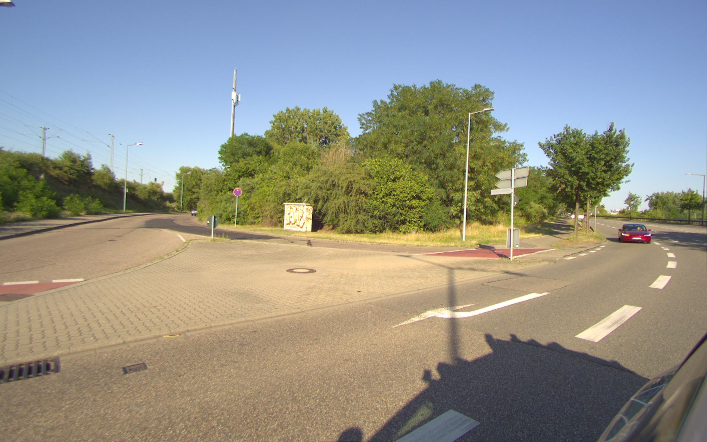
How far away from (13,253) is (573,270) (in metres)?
16.0

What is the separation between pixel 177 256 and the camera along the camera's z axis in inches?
434

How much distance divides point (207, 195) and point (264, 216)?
10.8m

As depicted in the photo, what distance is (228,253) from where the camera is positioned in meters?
12.4

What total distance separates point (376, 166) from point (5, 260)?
21564mm

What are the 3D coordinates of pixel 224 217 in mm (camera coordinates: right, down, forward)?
(-11149, 83, 32842)

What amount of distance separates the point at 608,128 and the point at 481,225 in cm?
1331

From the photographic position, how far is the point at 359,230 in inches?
1084

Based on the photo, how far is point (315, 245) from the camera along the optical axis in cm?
1610

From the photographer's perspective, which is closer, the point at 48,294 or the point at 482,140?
the point at 48,294

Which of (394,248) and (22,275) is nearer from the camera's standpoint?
(22,275)

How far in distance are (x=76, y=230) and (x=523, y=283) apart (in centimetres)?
1927

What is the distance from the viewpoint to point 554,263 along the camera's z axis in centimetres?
1309

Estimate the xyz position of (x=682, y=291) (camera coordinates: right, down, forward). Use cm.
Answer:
(750, 161, 820)

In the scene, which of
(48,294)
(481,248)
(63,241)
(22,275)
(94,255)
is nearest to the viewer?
(48,294)

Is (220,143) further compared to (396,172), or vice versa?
(220,143)

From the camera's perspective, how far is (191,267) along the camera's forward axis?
31.2 feet

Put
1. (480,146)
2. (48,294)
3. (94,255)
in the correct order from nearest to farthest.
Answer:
1. (48,294)
2. (94,255)
3. (480,146)

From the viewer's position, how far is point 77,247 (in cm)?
1188

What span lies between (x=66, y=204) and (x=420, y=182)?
26.5m

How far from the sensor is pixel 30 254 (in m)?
10.0

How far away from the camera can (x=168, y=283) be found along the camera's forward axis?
7295 mm

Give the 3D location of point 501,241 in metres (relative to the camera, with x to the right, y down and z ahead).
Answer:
(10.29, 1.59, 24.61)
